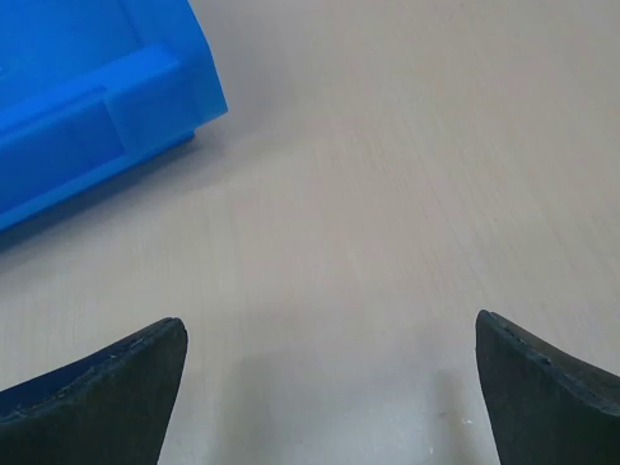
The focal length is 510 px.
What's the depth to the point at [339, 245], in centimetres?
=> 20.6 centimetres
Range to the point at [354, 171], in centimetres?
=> 22.6 centimetres
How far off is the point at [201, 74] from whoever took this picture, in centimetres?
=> 19.6 centimetres
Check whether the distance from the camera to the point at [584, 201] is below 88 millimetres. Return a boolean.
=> False
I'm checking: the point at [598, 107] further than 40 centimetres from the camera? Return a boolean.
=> False
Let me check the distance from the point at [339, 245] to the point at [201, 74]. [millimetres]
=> 84 millimetres
